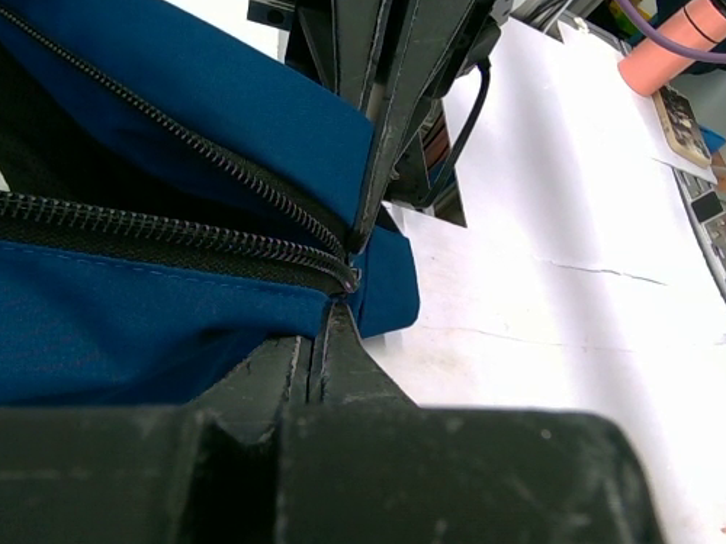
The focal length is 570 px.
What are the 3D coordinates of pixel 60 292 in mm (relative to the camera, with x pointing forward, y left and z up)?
(99, 54, -4)

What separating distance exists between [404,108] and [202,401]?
0.100 m

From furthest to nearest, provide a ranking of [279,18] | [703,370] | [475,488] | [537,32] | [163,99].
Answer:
[537,32], [703,370], [279,18], [163,99], [475,488]

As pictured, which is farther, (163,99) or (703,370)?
(703,370)

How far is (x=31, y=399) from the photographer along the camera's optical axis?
106 millimetres

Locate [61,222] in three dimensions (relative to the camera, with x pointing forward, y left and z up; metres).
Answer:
(0.093, 0.051, 0.008)

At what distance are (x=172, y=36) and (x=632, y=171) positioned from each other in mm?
664

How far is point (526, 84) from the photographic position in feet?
2.125

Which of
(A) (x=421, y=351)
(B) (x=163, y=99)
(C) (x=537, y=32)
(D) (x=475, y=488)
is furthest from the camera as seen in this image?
(C) (x=537, y=32)

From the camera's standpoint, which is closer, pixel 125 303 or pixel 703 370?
pixel 125 303

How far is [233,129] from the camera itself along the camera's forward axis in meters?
0.138

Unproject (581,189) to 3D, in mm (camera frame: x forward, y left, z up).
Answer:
(602, -229, 87)

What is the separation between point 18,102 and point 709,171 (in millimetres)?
856

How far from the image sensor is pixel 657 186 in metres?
0.700

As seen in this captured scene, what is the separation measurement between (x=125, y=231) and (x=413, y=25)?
0.094 meters

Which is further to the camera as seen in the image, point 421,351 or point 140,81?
point 421,351

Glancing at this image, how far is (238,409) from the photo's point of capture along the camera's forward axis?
0.261 feet

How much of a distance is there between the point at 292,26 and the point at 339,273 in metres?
0.101

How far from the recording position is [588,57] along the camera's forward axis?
782 mm

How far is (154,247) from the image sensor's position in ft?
0.326

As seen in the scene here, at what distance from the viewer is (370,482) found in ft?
0.106

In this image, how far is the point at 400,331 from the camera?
381 millimetres
